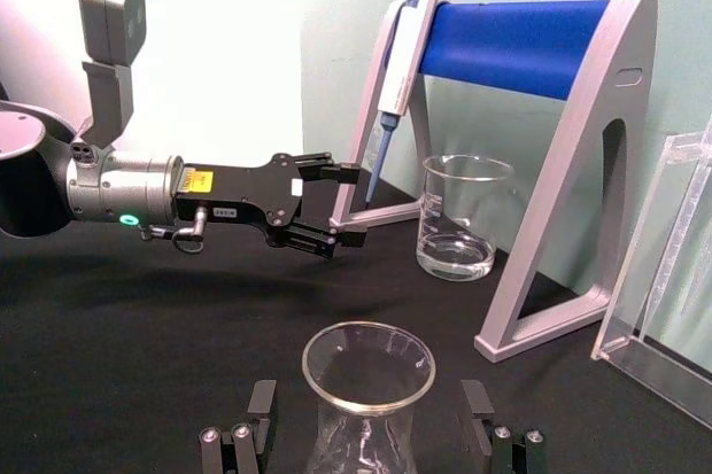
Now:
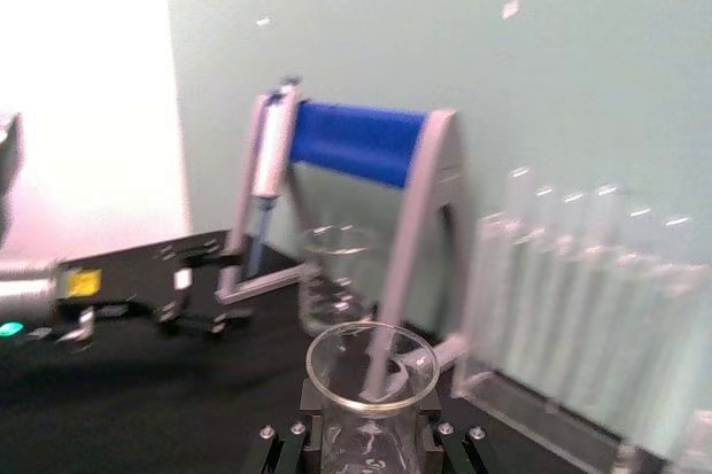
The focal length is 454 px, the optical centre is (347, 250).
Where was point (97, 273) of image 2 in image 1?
[213, 172]
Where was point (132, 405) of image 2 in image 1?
[239, 315]
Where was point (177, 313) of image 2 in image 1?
[289, 220]
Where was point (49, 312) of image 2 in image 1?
[168, 205]
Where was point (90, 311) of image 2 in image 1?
[205, 209]
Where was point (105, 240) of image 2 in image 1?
hidden
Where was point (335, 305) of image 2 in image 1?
[454, 244]
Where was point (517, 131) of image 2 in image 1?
out of view
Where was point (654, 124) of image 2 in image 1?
out of view
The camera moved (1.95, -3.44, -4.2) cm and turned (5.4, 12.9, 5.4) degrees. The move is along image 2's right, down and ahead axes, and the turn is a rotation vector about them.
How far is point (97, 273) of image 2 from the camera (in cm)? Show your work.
Same point in image 1: (213, 172)
Lens distortion: small
Without the rotation = (213, 172) rotated by (-5.4, -12.9, -5.4) degrees = (89, 229)
Disparity in y = 229 - 273 = -44 px
Pixels from centre = 229 - 250 = -21 px
Depth = (focal length × move down - pixels from centre × move ahead) / disparity = (454 × (-3.44) - (-21) × (-4.2)) / (-44) = (-1561.76 - 88.2) / (-44) = -1649.96 / (-44) = 37.5 cm
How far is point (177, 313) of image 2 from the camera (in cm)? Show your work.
Same point in image 1: (289, 220)
Lens distortion: small
Without the rotation = (289, 220) rotated by (-5.4, -12.9, -5.4) degrees = (180, 273)
Disparity in y = 273 - 313 = -40 px
Pixels from centre = 273 - 250 = 23 px
Depth = (focal length × move down - pixels from centre × move ahead) / disparity = (454 × (-3.44) - 23 × (-4.2)) / (-40) = (-1561.76 - (-96.6)) / (-40) = -1465.16 / (-40) = 36.6 cm
